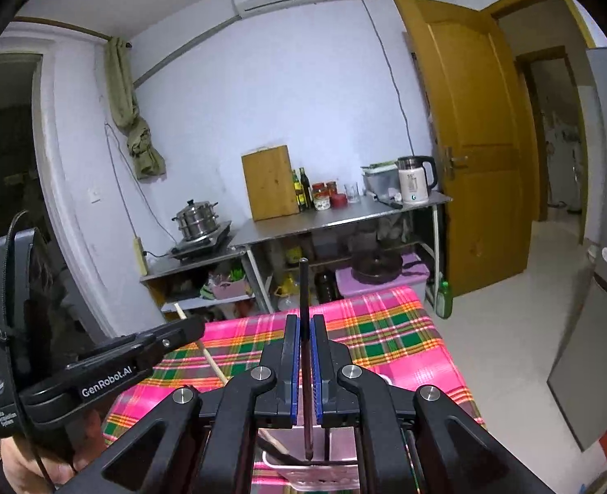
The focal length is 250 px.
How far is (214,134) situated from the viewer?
1.504 meters

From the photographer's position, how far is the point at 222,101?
4.663 ft

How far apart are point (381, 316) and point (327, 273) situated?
115.6cm

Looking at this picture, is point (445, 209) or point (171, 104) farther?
point (171, 104)

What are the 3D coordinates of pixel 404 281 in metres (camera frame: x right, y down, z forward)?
(0.563, 0.186, 1.315)

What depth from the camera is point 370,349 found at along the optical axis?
0.462 m

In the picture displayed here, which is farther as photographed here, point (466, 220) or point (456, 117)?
point (466, 220)

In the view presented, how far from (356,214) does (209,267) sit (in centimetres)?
90.3

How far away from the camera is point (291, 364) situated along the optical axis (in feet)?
0.266

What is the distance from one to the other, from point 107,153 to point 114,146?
93mm

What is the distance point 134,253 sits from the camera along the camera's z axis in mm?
1299

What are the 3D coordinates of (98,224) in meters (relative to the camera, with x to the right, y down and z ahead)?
(-1.135, -0.141, 1.055)

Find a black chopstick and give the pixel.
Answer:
(305, 354)

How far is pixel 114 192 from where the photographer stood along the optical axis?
119.2 cm

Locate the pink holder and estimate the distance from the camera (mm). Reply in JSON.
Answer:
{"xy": [324, 475], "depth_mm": 195}

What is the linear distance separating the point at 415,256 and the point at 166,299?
1646mm

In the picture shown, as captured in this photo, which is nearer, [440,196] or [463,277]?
[440,196]

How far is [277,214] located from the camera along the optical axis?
1612 mm

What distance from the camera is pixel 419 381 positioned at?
34.9cm
